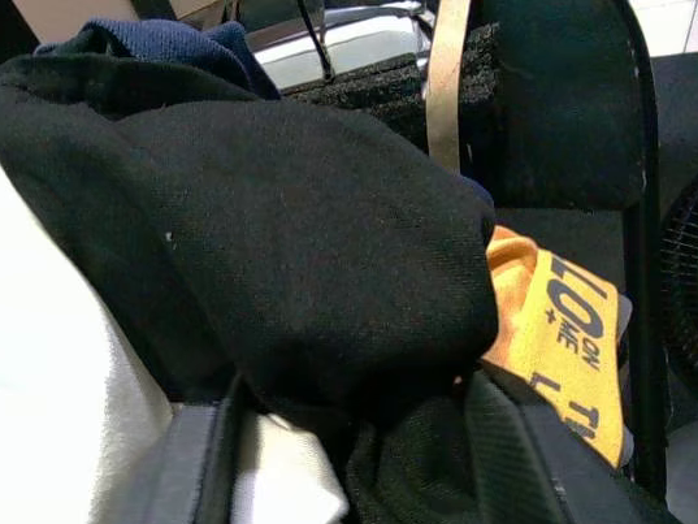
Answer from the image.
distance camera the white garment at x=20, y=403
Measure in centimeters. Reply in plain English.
Relative to the camera, the white garment at x=20, y=403 sits at a depth of 8.2cm.
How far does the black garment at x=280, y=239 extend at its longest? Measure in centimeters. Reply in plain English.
The longest visible dimension of the black garment at x=280, y=239 is 9.8cm.
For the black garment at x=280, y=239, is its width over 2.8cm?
yep
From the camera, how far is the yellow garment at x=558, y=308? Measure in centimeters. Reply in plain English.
In this image, the depth of the yellow garment at x=558, y=308 is roughly 15.4cm.
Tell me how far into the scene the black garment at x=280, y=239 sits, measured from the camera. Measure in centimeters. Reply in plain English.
The black garment at x=280, y=239 sits 8.8cm from the camera.
